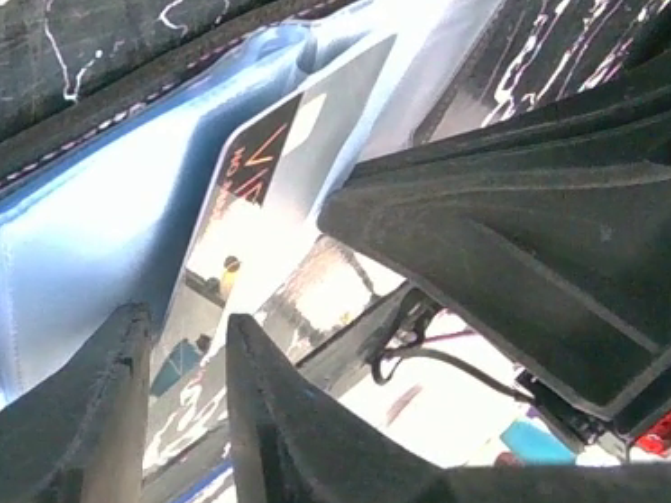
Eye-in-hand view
The nearer to the camera, of pixel 327,379 and pixel 219,40, is pixel 219,40.
The distance of pixel 320,401 from pixel 634,363 is about 0.103 meters.
Looking at pixel 159,493 and pixel 634,363, the camera sits closer to pixel 634,363.
Weighing pixel 320,401 against pixel 325,78 for camera distance, the nearer is pixel 320,401.
